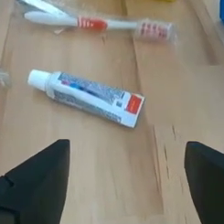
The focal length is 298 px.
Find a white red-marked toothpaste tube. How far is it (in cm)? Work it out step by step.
Position in the image: (87, 96)
Opposite edges: (29, 78), (139, 112)
Apparent span = sqrt((139 - 29)**2 + (112 - 78)**2) = 115 px
Real span ~ 10.2 cm
Depth = focal length * real span / apparent span = 298 * 10.2 / 115 = 26.4 cm
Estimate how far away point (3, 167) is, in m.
0.231
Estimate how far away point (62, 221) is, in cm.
20.5
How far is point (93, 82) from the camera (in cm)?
26.4
